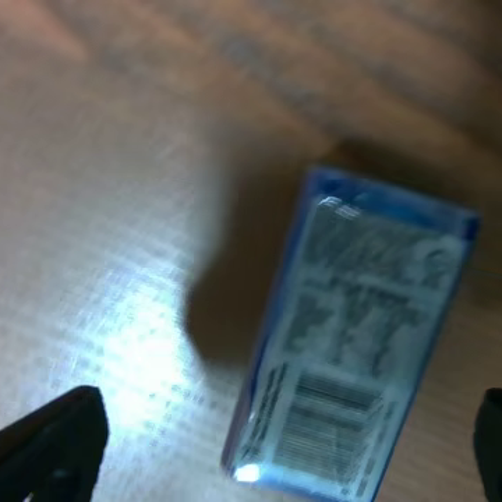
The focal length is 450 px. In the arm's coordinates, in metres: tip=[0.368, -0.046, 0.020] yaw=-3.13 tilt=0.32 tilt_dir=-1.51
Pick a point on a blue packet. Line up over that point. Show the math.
Blue packet: pixel (360, 342)
Going straight down, the gripper lands at: (282, 394)
Gap right in the picture ≈ 0.017 m
Gap up in the picture ≈ 0.013 m
Picture right, in the arm's axes = (cos(yaw), sin(yaw)) = (cos(-3.13), sin(-3.13)) = (-1.000, -0.012)
Picture up, in the arm's axes = (-sin(yaw), cos(yaw)) = (0.012, -1.000)
Move = gap right × picture right + gap up × picture up = 0.017 × (-1.000, -0.012) + 0.013 × (0.012, -1.000) = (-0.017, -0.013) m
Goal = tip + move = (0.368, -0.046) + (-0.017, -0.013) = (0.351, -0.059) m
Length of the move = √((-0.017)² + (-0.013)²) = 0.021 m
Already lined up (within 0.02 m)? 0.021 ≥ 0.02, so no
